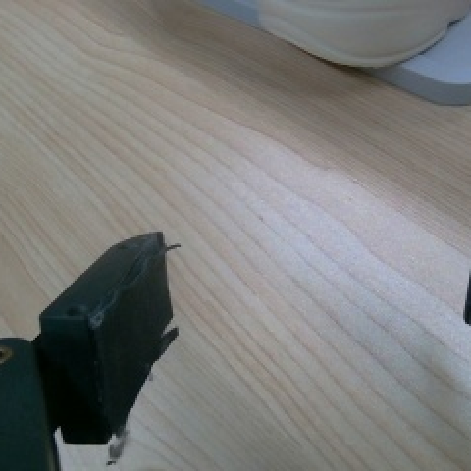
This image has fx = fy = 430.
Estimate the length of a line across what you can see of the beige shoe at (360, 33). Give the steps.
Actual size ≈ 7.1 cm
Endpoints: (271, 33), (444, 33)
Size in the image = 444 - 271 = 173 px
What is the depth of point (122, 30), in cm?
24.8
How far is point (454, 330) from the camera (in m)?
0.141
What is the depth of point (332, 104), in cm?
19.2
